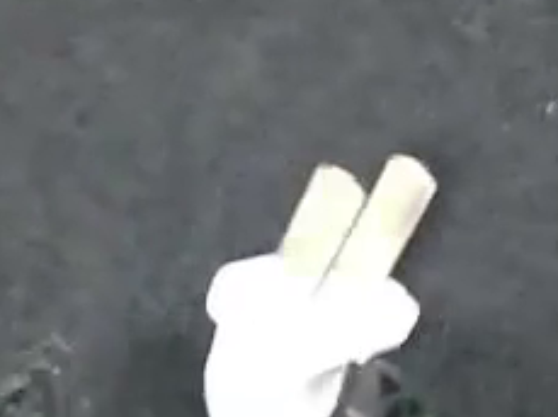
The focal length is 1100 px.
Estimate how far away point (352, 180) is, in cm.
12.3
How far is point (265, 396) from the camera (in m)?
0.12
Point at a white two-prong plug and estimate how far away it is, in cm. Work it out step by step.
Location: (304, 311)
Edge pixels: (212, 288), (340, 388)
Apparent size = √((340 − 212)² + (388 − 288)²) = 162 px
Actual size ≈ 1.8 cm
Distance = focal length × actual size / apparent size = 1100 × 1.8 / 162 = 12.2 cm
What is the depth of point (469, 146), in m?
0.12
